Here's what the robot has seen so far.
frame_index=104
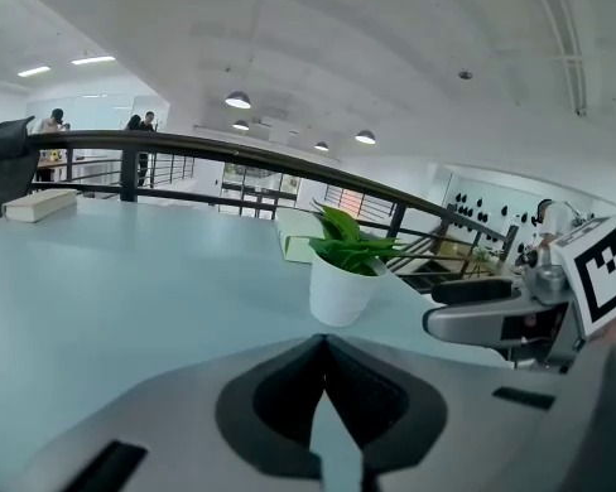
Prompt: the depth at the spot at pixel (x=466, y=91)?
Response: around 2.4 meters

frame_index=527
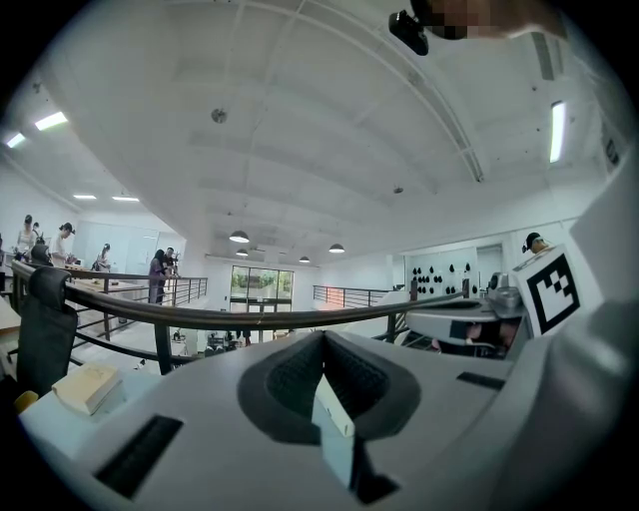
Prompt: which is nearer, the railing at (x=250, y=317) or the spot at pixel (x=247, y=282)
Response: the railing at (x=250, y=317)

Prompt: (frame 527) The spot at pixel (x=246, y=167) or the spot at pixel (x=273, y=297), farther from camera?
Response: the spot at pixel (x=273, y=297)

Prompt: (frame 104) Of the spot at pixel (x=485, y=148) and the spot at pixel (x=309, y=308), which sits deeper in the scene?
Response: the spot at pixel (x=485, y=148)

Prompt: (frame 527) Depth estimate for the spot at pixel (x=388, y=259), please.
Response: around 4.6 meters

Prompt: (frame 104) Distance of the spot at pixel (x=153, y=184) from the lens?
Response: around 3.5 meters

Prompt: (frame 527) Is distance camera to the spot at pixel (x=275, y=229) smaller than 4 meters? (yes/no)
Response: no

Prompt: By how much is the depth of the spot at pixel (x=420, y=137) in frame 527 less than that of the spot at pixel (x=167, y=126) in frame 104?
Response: 1.9 meters

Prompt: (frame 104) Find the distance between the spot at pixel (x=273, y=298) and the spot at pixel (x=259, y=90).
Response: around 6.3 meters

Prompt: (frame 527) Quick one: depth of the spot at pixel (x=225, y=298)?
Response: around 6.1 meters

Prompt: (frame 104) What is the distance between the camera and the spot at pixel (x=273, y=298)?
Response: around 0.3 meters

